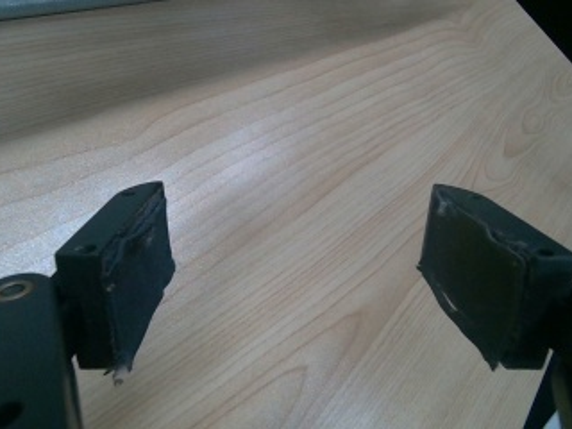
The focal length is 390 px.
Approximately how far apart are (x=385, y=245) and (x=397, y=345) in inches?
2.03

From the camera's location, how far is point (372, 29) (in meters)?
0.303

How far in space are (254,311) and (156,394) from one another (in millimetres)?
48

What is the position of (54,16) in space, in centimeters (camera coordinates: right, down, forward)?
(-10.7, -9.1, 17.5)

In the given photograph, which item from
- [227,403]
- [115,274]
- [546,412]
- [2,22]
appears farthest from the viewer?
[546,412]

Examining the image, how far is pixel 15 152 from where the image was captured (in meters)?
0.142

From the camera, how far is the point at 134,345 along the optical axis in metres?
0.083

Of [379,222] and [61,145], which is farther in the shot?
[379,222]

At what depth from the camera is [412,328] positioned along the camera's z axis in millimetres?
194

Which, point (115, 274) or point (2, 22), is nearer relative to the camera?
point (115, 274)

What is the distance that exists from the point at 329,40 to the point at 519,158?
0.186 m

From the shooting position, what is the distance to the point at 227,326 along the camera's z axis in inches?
5.98

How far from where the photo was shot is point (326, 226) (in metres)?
0.196

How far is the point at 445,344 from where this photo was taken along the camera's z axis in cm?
20.0

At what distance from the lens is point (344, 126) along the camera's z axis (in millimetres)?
236

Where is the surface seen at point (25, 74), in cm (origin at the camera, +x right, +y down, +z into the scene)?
(-10.8, -5.8, 15.7)

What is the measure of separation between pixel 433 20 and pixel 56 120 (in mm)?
339

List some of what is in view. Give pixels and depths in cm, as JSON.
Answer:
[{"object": "light wooden table", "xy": [279, 134], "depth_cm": 20.8}]
